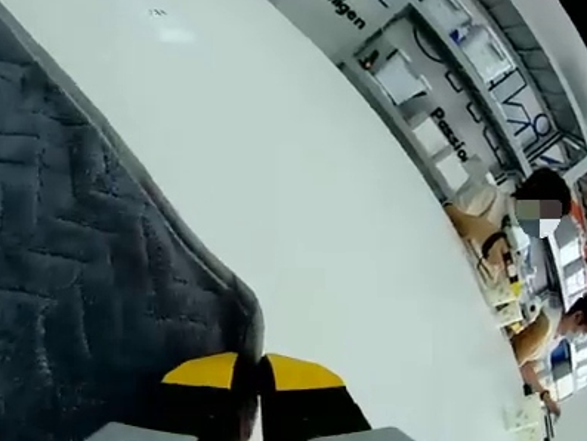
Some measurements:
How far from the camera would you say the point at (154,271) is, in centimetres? It's about 10.7 cm away.
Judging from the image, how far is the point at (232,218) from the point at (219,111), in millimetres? I'd say 96 mm.
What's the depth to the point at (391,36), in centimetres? The camera is 219.8 cm from the point at (391,36).
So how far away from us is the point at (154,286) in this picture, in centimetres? 10.4 cm.
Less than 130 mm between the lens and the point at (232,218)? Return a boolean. False
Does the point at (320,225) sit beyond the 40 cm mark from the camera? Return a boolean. False
